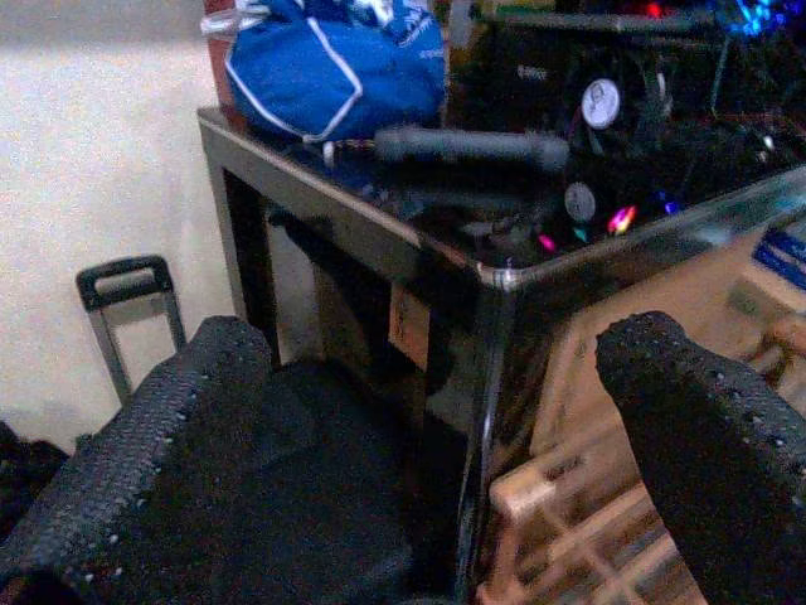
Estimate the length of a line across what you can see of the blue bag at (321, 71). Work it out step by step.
True size ≈ 27.3 cm
Endpoints: (227, 71), (443, 71)
Size in the image = 443 − 227 = 216 px
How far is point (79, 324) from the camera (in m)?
0.891
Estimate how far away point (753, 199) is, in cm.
51.4
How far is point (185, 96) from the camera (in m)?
0.843
